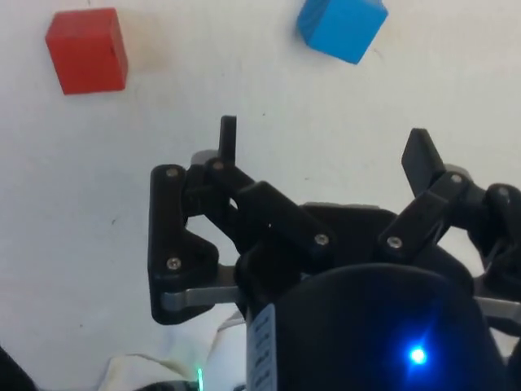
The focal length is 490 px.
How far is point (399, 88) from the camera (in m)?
0.501
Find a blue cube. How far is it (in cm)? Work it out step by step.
Position in the image: (342, 28)
Endpoints: (297, 32), (377, 32)
Size in pixels = 377 - 297 = 80 px
Real size ≈ 6.7 cm
Depth = focal length * real size / size in pixels = 490 * 6.7 / 80 = 41.0 cm
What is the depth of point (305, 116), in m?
0.509
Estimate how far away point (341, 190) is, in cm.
58.4
